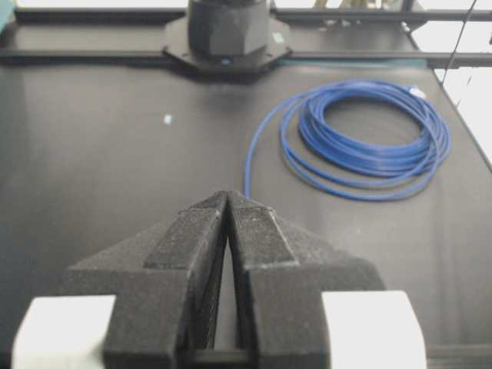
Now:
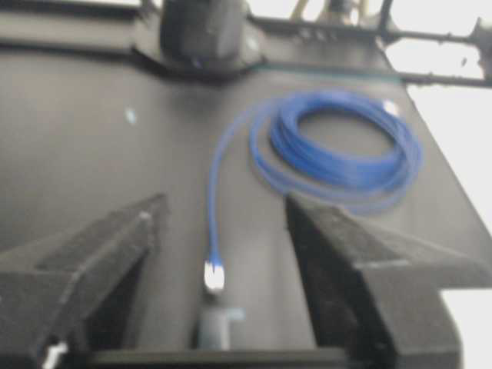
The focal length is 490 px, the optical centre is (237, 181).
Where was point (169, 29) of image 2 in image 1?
[197, 32]
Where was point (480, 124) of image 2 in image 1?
out of view
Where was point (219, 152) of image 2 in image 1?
[252, 148]
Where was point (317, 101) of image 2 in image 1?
[343, 91]
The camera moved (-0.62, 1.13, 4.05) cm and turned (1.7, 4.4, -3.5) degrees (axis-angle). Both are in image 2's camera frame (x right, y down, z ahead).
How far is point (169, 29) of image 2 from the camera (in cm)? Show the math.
Same point in image 1: (197, 32)
Lens distortion: small
With the camera's turn undone = (197, 32) rotated by (-1.7, -4.4, 3.5) degrees = (168, 43)
Parallax in y = 43 - 29 = 14 px
Pixels from centre = 43 - 181 = -138 px
Depth = (focal length × move down - pixels from centre × move ahead) / parallax = (490 × 1.13 - (-138) × 4.05) / 14 = (553.7 - (-558.9)) / 14 = 1112.6 / 14 = 79.5 cm
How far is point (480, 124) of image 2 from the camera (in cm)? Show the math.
Same point in image 1: out of view, so can't triangulate
Depth ≈ 82.6 cm
